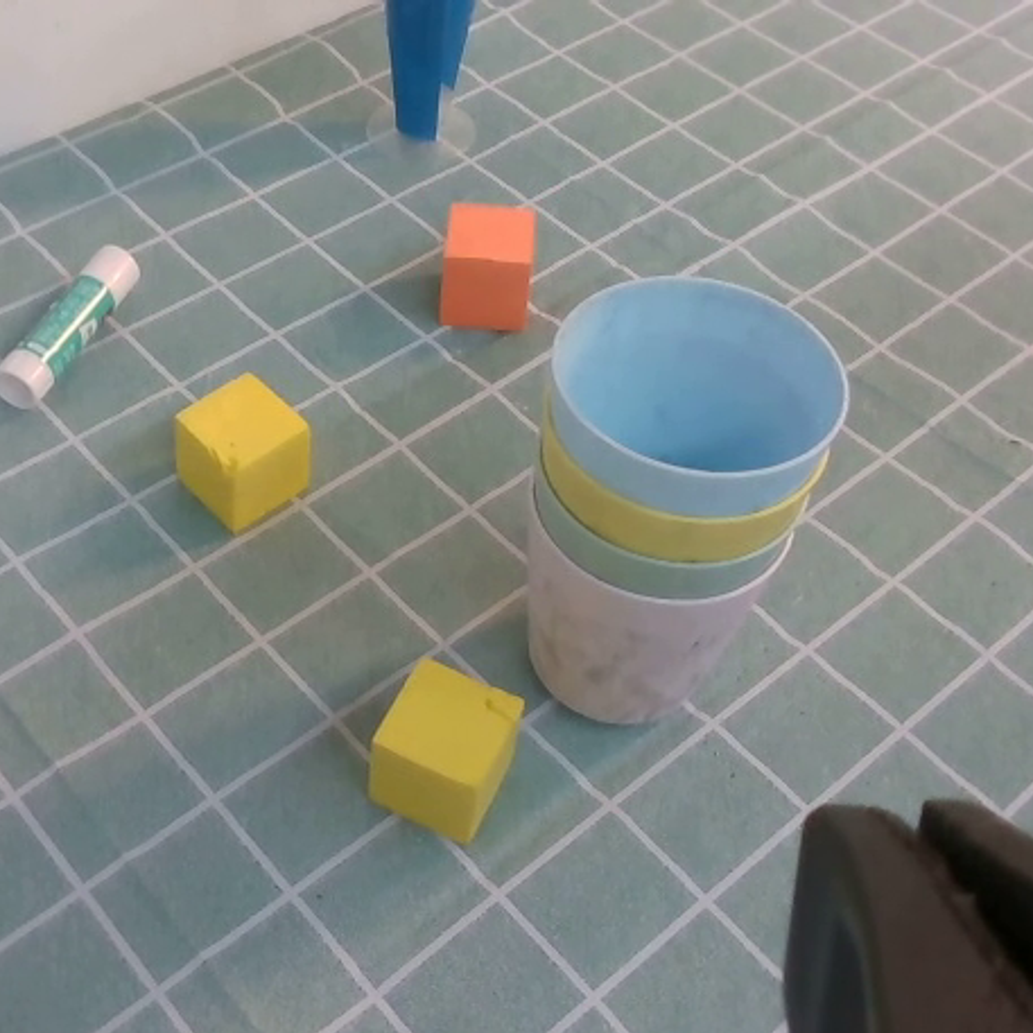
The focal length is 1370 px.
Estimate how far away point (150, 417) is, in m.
0.533
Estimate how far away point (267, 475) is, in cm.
48.5
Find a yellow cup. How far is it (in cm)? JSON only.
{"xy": [654, 532], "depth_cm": 35.5}
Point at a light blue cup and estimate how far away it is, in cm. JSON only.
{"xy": [699, 396], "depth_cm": 39.2}
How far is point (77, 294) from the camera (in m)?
0.550
